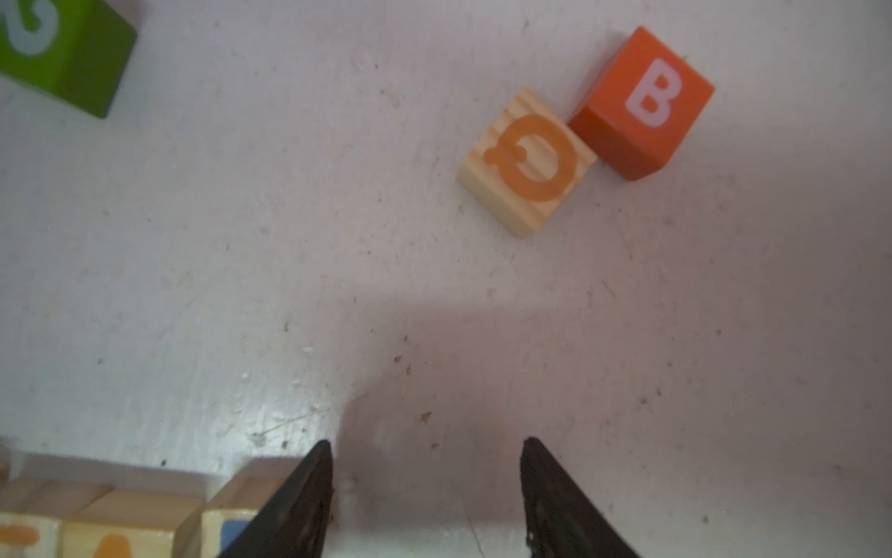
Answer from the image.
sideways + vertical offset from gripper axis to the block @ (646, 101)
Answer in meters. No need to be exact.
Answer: It's 0.07 m right and 0.09 m up.
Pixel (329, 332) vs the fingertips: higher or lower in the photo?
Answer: In the photo, pixel (329, 332) appears higher than the fingertips.
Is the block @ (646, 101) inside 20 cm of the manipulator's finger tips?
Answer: yes
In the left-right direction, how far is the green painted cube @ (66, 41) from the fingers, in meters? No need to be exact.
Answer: From here, 0.11 m left.
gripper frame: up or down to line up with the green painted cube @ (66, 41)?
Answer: It's up.
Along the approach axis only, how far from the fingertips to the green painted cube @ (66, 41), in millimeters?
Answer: 48 mm from the fingertips.
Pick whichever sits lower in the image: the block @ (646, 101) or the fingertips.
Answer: The fingertips are lower in the image.
